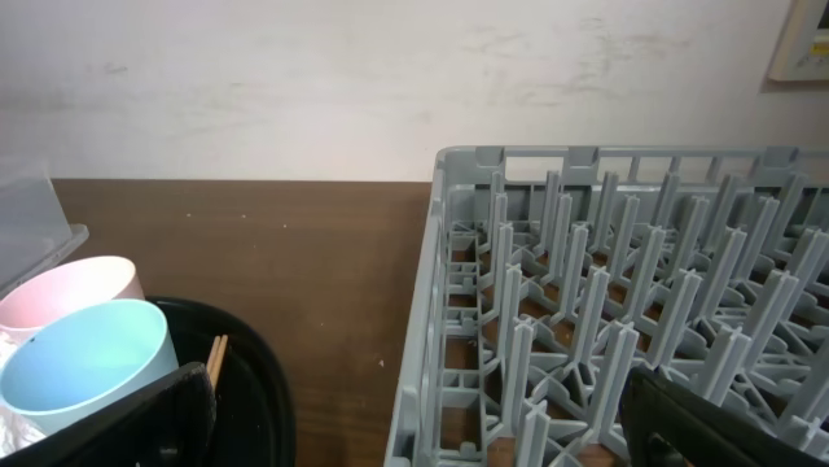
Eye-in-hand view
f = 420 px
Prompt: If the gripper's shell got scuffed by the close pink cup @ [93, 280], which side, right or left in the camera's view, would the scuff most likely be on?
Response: Left

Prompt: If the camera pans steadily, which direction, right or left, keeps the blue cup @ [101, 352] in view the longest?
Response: Left

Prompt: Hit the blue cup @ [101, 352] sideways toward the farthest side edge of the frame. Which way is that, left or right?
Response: Right

